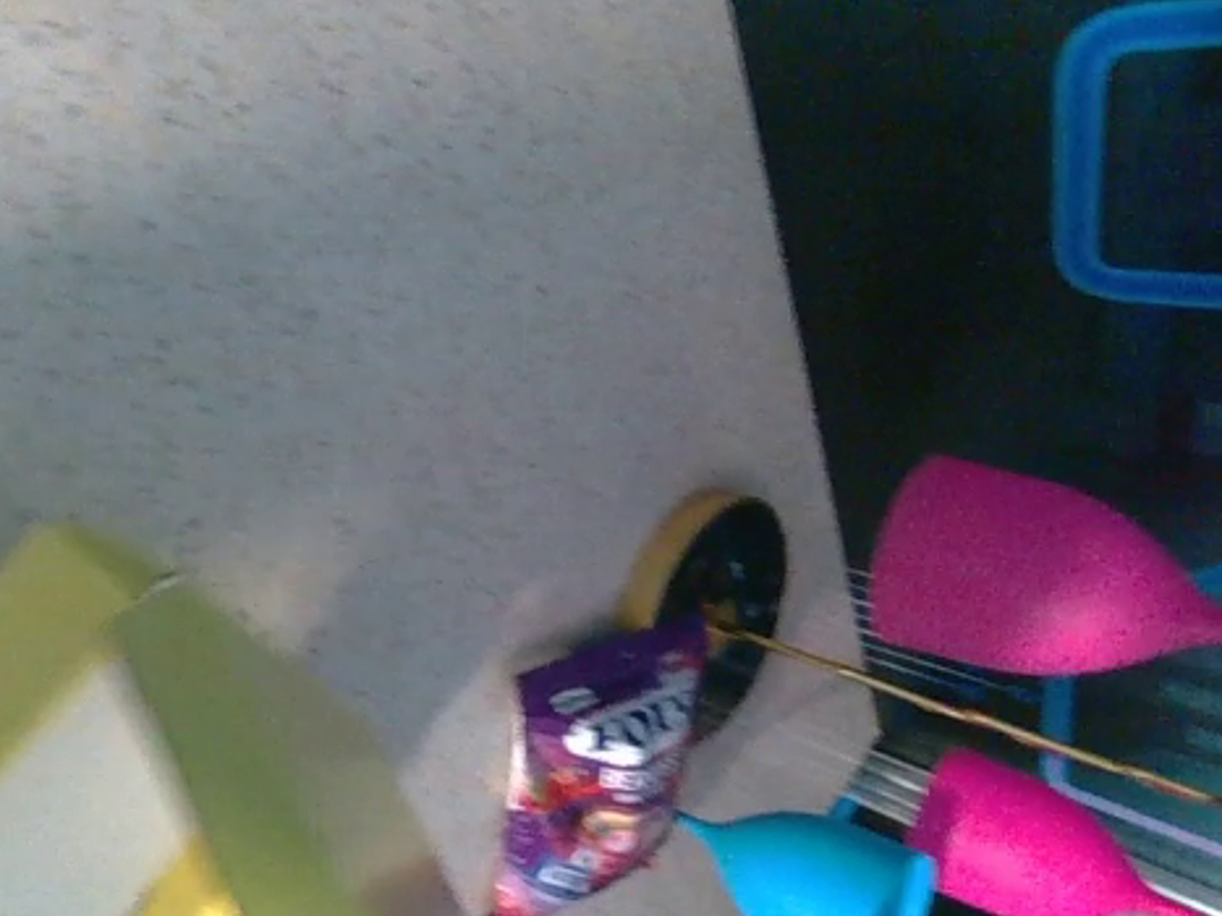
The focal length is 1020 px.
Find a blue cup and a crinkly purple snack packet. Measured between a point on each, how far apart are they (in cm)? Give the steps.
Blue cup: at (802, 870), depth ~ 52.5 cm
Crinkly purple snack packet: at (603, 731), depth ~ 50.8 cm
Gap in the image plane ~ 12.8 cm
Depth gap = 52.5 - 50.8 = 1.7 cm
Straight-line distance = sqrt(gap in the image plane**2 + depth gap**2) = sqrt(12.8**2 + 1.7**2) = 12.9 cm
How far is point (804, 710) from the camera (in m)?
0.77
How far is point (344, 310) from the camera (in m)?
0.37
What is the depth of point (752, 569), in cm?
60.1
